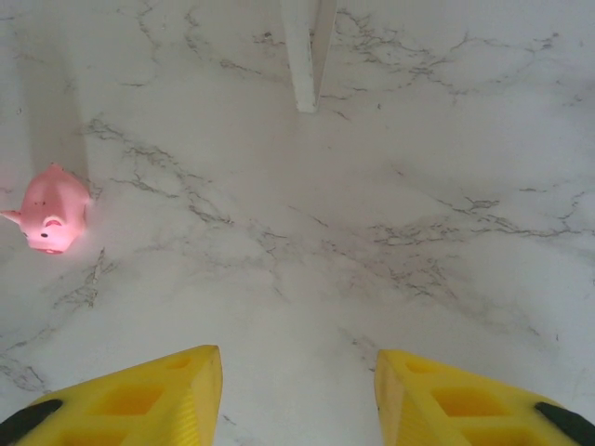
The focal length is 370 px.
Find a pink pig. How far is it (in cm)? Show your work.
Location: (50, 217)
Opposite edges: (27, 237), (81, 183)
Span in pixels = √((81 − 27)² + (237 − 183)²) = 76 px
Physical span ≈ 4.1 cm
Depth = focal length × physical span / span in pixels = 370 × 4.1 / 76 = 20.0 cm
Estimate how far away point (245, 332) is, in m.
0.194
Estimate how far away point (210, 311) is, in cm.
19.9
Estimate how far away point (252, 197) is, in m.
0.216
